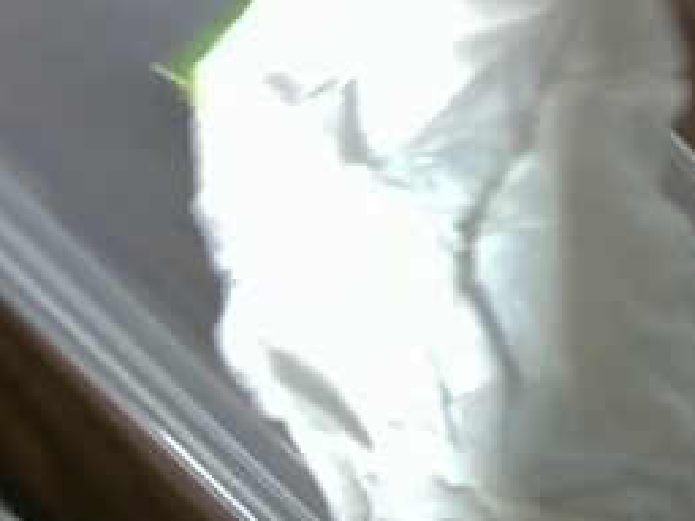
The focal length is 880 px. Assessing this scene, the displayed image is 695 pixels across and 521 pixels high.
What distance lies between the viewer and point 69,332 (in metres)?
0.30

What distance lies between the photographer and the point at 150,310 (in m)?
0.30

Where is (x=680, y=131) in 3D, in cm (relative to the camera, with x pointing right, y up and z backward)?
(12.5, 4.9, -31.6)

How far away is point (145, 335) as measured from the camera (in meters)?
0.30

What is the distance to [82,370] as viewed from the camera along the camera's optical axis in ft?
0.98

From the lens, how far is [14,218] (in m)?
0.31

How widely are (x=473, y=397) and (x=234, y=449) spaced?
8.88 inches

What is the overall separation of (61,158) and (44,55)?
0.04 meters

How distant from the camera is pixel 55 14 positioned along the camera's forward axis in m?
0.32

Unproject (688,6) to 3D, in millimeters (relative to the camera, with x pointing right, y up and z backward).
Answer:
(131, 99, -324)

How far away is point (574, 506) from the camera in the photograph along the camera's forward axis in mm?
77

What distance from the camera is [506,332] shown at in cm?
7.8

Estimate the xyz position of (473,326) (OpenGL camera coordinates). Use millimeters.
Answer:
(11, -6, -79)

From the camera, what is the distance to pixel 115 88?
31.3cm

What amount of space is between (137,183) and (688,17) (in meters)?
0.21
